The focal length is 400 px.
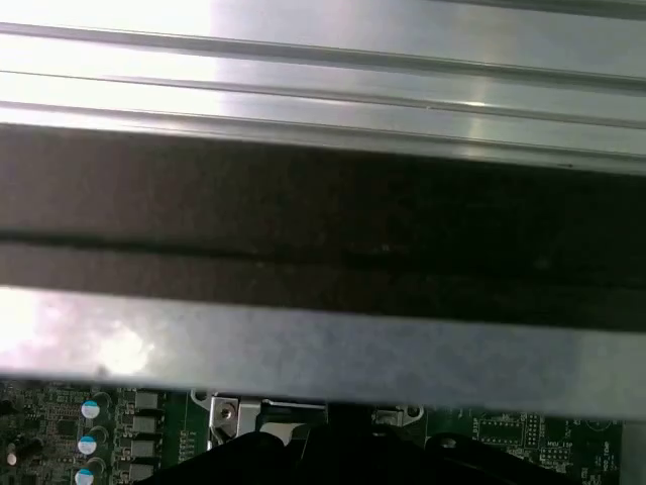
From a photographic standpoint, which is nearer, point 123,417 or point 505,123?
point 123,417

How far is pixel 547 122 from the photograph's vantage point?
205 millimetres

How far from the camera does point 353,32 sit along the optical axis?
203 mm

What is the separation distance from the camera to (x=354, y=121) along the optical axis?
0.203 meters

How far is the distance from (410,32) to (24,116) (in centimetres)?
20.1

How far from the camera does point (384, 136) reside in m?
0.204

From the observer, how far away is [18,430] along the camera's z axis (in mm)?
175

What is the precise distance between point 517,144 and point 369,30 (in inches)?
3.76

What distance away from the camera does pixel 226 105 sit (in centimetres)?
20.3

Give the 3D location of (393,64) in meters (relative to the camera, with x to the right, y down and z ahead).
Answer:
(0.037, -0.093, 0.204)

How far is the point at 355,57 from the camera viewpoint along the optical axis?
203mm

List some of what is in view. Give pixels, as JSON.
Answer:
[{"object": "case wall", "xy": [323, 223]}]

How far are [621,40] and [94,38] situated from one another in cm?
26.8

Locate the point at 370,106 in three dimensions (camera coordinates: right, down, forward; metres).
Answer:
(0.026, -0.071, 0.204)

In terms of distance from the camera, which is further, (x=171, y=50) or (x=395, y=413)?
(x=171, y=50)

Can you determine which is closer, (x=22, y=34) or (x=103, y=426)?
(x=103, y=426)

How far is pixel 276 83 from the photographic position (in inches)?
7.98

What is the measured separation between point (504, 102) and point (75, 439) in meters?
0.259
